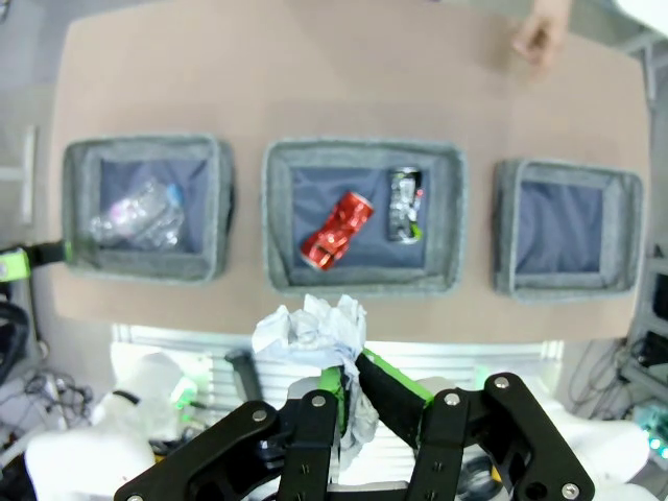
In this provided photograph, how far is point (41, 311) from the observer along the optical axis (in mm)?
1507

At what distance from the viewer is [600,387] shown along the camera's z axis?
1.639m

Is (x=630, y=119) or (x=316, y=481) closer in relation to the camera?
(x=316, y=481)

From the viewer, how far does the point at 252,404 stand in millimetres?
106

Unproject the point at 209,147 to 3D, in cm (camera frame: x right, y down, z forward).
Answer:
(-19.5, -17.7, 56.6)

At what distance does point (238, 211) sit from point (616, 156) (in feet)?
2.361

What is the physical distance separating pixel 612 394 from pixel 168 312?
7.308ft

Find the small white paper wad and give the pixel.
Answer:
[314,329]

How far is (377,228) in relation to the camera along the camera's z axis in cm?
59.8

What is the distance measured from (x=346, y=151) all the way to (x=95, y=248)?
470mm

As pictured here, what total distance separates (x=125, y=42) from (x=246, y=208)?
0.402m

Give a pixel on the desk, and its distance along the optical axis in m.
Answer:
(314, 63), 0.562 m

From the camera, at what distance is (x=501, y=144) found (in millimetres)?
583

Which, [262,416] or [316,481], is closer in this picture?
[316,481]

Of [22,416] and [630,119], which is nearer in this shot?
[630,119]

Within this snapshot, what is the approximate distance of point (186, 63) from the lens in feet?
1.833

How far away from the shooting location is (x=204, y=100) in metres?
0.570

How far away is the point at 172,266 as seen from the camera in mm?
603

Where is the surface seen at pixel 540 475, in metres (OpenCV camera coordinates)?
(0.049, 0.051, 0.070)
